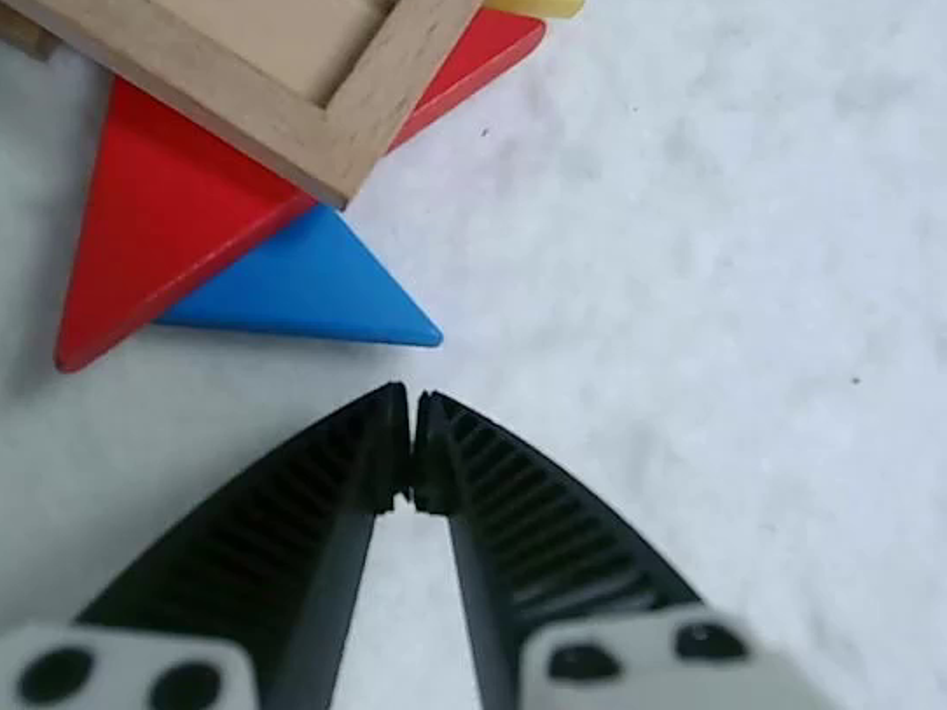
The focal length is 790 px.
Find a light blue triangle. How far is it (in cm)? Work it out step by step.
Location: (303, 294)
Edges: (298, 337), (308, 212)
Size in pixels = √((308 − 298)² + (337 − 212)²) = 125 px
Physical size ≈ 2.0 cm
Depth = focal length × physical size ÷ size in pixels = 790 × 2.0 ÷ 125 = 12.6 cm
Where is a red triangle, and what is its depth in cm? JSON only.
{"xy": [173, 221], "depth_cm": 11.7}
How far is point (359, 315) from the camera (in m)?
0.126
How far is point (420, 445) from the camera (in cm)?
12.0
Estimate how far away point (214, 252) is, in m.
0.118
